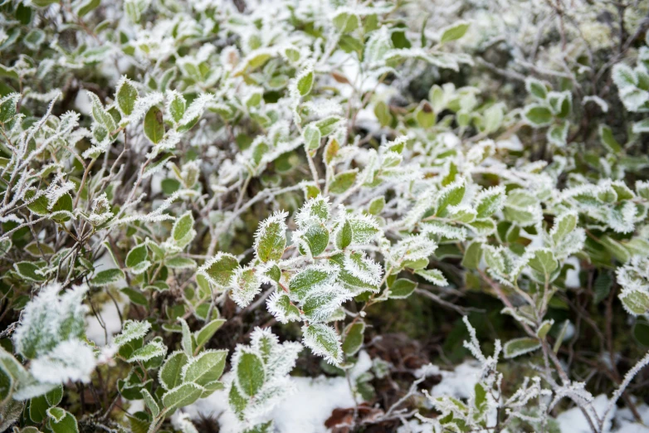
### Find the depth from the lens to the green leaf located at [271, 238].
0.20 m, roughly.

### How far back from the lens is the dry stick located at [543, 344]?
0.29 m from the camera.

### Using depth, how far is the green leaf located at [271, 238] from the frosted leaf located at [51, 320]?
Estimated: 0.09 m.

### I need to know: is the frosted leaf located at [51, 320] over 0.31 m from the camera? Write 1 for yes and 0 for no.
0

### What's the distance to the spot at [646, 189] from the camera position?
0.30 m or so.

